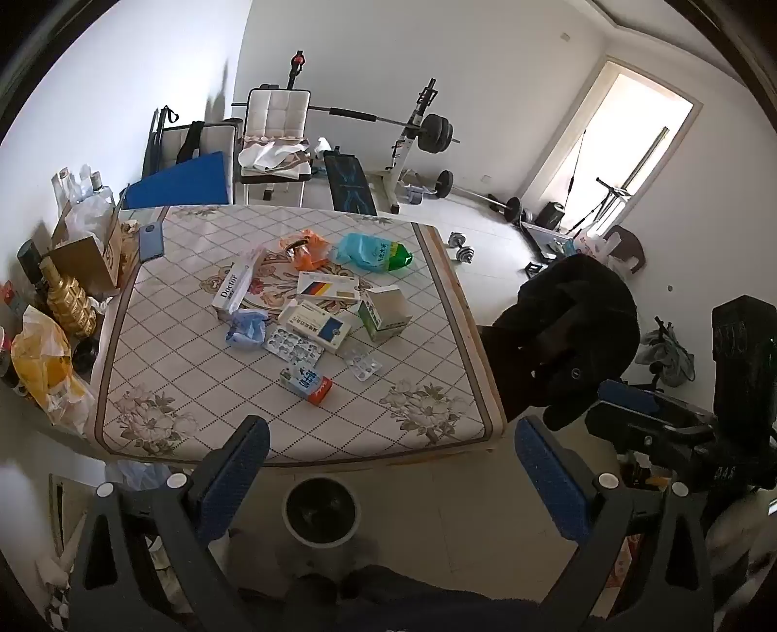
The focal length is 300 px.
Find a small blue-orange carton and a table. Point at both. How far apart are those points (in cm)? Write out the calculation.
Small blue-orange carton: pixel (307, 384), depth ≈ 51.4 cm
Table: pixel (452, 302), depth ≈ 79.5 cm
Gap across the image ≈ 35.8 cm
Depth gap = 79.5 − 51.4 = 28.1 cm
Straight-line distance = √(gap across the image² + depth gap²) = √(35.8² + 28.1²) = 45.5 cm
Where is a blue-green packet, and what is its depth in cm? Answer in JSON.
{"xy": [373, 253], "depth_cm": 75.2}
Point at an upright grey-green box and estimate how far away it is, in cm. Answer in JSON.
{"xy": [386, 311], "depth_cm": 60.3}
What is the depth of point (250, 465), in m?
0.088
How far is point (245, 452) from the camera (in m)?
0.087
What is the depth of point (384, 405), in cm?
57.1
